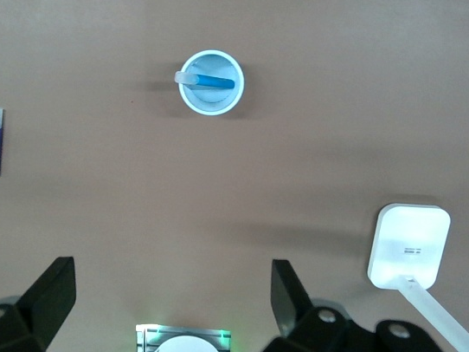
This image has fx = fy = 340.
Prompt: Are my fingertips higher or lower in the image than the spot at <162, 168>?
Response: lower

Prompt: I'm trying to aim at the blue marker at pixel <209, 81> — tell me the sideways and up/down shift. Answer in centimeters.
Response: 3.1 to the right; 11.4 up

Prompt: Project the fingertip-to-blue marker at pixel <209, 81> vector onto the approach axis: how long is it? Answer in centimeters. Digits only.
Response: 34.8

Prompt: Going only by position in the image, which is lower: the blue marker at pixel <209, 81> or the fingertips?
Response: the fingertips

